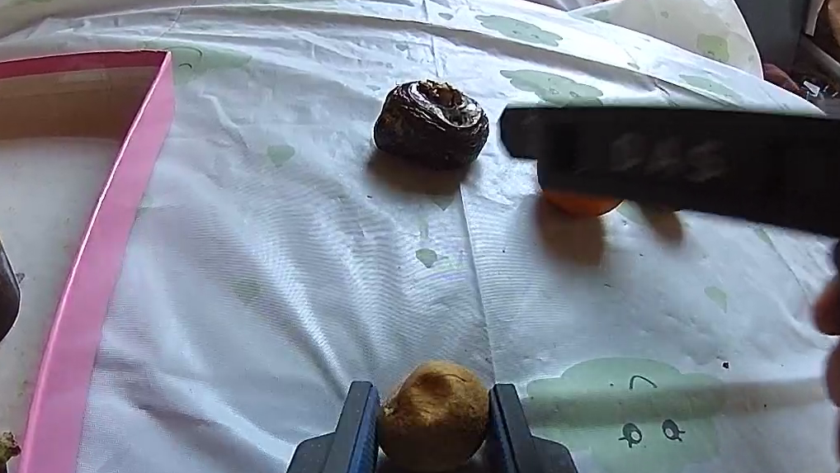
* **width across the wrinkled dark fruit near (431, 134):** 45 millimetres.
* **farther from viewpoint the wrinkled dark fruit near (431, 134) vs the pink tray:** The wrinkled dark fruit.
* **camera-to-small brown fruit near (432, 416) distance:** 107 millimetres.
